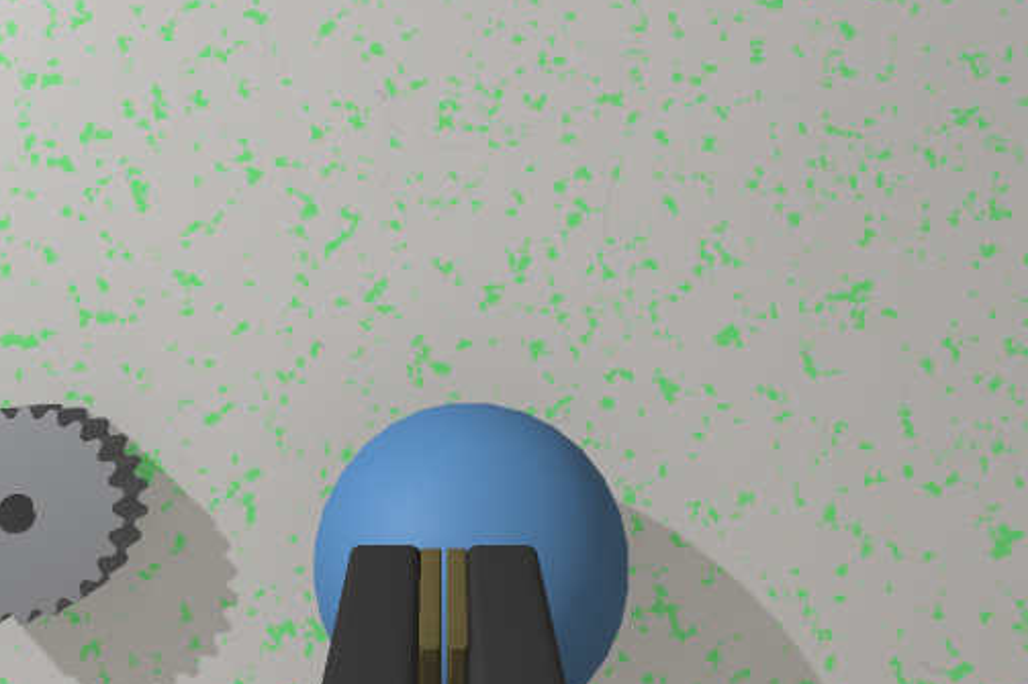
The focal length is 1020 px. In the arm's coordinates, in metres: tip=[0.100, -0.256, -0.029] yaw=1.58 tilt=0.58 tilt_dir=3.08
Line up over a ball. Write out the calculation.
Ball: pixel (487, 499)
Spot straight below the gripper: (433, 543)
Gap right in the picture ≈ 0.009 m
Gap up in the picture ≈ 0.006 m
Picture right, in the arm's axes = (cos(yaw), sin(yaw)) = (cos(1.58), sin(1.58)) = (-0.009, 1.000)
Picture up, in the arm's axes = (-sin(yaw), cos(yaw)) = (-1.000, -0.009)
Move = gap right × picture right + gap up × picture up = 0.009 × (-0.009, 1.000) + 0.006 × (-1.000, -0.009) = (-0.006, 0.009) m
New position = tip + move = (0.100, -0.256) + (-0.006, 0.009) = (0.094, -0.247) m
Distance to move = √((-0.006)² + 0.009²) = 0.011 m
Lined up to begin with (within 0.02 m)? 0.011 < 0.02, so yes
